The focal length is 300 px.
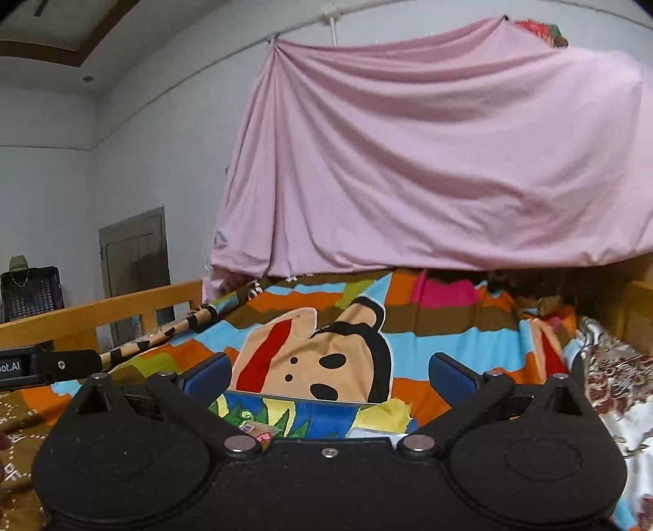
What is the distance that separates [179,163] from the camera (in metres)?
1.35

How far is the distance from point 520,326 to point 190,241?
54.95 inches

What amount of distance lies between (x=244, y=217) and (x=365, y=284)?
1.620ft

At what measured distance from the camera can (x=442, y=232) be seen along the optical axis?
612 millimetres

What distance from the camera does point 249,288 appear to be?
2.798 ft

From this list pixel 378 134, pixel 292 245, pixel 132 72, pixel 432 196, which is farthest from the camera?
pixel 132 72

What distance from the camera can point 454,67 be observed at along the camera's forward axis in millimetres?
560

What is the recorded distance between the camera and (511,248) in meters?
0.52

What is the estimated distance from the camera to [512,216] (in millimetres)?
506

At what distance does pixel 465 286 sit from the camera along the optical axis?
0.57 metres

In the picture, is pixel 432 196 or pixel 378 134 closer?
pixel 432 196

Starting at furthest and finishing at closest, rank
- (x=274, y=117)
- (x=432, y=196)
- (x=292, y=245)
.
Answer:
(x=274, y=117), (x=292, y=245), (x=432, y=196)

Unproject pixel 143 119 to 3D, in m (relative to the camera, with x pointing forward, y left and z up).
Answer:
(1.463, 1.181, 1.026)

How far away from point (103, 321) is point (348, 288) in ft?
1.91

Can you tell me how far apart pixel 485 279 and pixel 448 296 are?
0.361ft

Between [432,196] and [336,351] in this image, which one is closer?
[336,351]

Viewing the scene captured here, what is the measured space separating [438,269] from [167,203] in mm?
1413

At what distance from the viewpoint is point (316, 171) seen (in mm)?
881

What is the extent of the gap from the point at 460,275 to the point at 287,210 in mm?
568

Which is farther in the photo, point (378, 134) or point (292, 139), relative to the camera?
point (292, 139)

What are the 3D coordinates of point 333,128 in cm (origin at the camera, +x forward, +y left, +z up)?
(83.6, -0.9, 46.2)

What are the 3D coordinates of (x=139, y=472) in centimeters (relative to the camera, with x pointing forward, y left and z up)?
(3.9, 3.5, -3.5)

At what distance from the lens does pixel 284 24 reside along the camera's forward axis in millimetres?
1020
